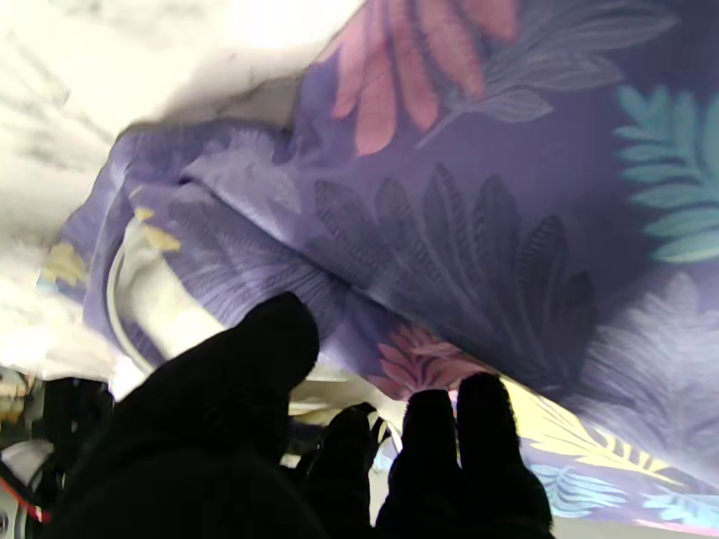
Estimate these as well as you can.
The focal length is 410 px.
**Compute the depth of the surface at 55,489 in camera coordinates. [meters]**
0.206 m

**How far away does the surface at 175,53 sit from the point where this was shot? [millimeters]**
148 mm

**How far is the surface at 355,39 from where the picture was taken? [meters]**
0.128 m

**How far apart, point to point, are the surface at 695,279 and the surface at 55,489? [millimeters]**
295 mm

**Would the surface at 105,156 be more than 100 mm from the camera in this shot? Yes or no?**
yes

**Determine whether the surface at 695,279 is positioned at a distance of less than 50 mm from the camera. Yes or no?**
no

